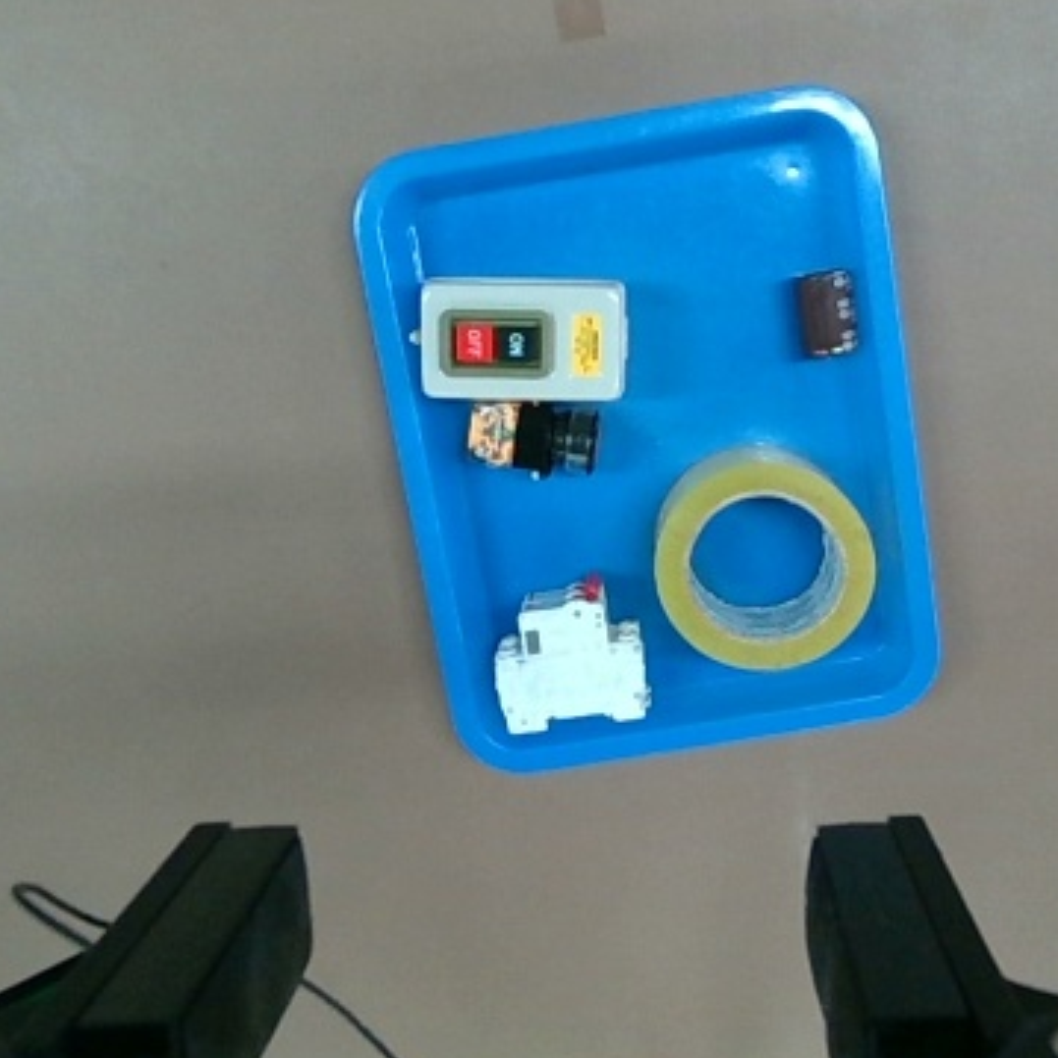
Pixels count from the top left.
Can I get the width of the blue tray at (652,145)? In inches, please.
10.5 inches.
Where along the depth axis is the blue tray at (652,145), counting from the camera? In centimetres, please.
57.8 centimetres.
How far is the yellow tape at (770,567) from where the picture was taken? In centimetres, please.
63.4 centimetres.
